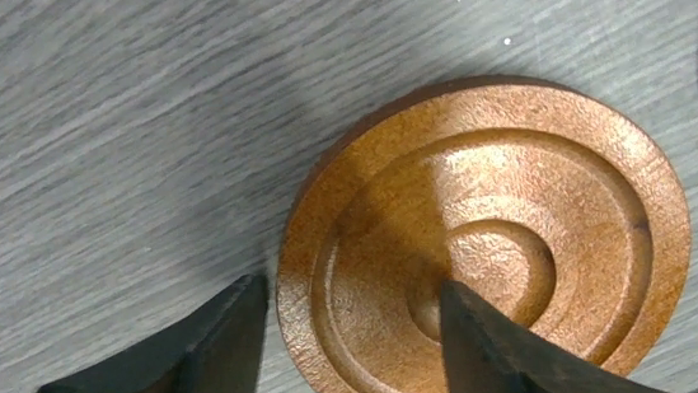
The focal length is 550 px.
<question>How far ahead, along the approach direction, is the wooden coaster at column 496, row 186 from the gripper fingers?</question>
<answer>~0.011 m</answer>
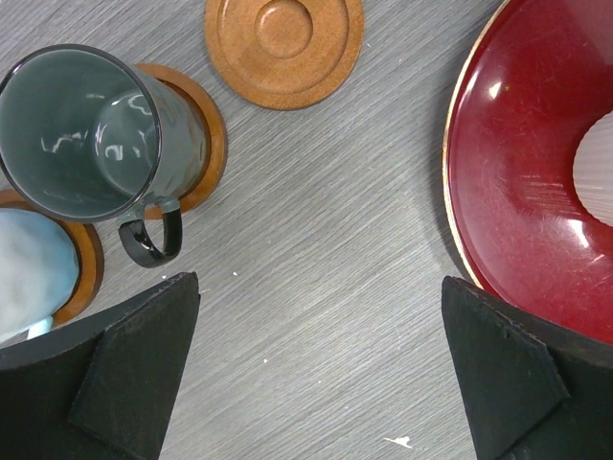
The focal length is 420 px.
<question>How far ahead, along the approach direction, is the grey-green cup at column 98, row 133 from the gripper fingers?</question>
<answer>~0.153 m</answer>
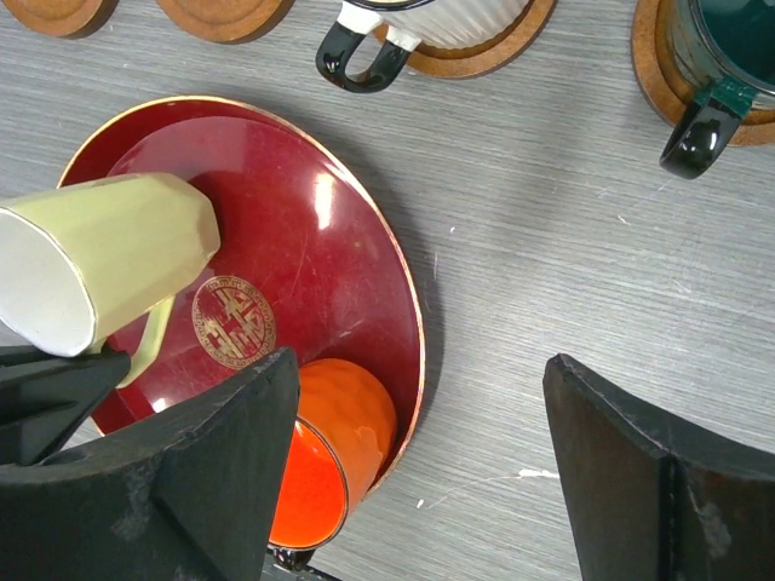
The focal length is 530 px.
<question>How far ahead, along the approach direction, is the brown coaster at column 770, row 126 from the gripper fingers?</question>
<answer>~0.134 m</answer>
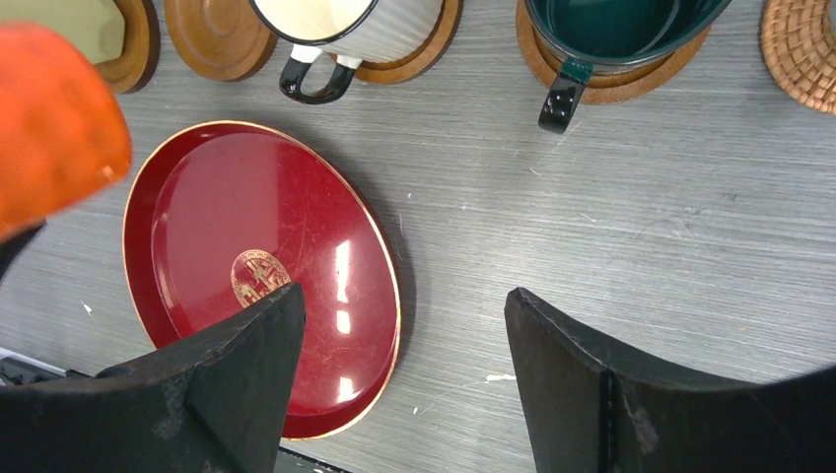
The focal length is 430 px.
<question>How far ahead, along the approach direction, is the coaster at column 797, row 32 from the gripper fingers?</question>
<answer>~0.151 m</answer>
